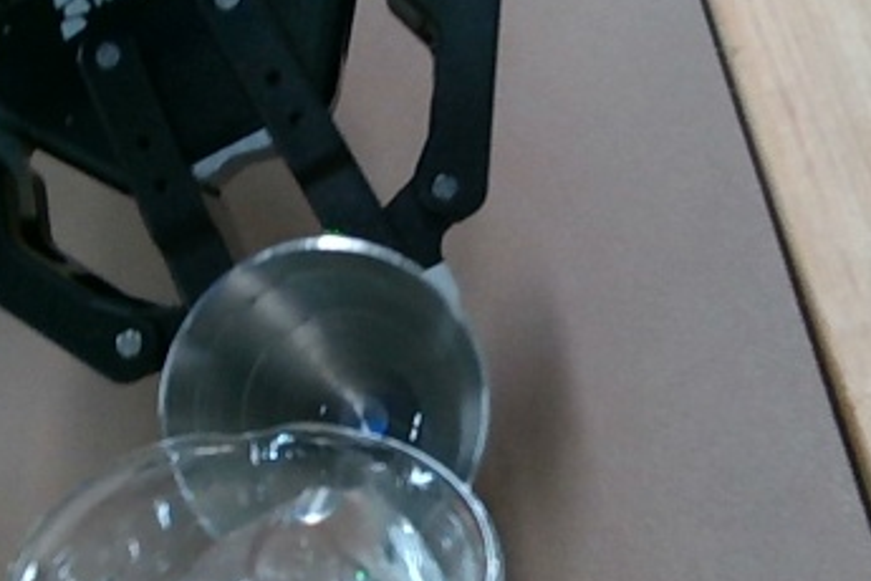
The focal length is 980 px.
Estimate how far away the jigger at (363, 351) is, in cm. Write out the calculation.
Real size ~ 4.9 cm
Opposite edges: (181, 325), (486, 370)
Size in the image = sqrt((486 - 181)**2 + (370 - 325)**2) = 308 px
Distance from the camera = focal length * real size / size in the image = 980 * 4.9 / 308 = 15.6 cm
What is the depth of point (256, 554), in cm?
13.4
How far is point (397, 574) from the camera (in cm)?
13.1
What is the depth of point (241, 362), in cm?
16.1
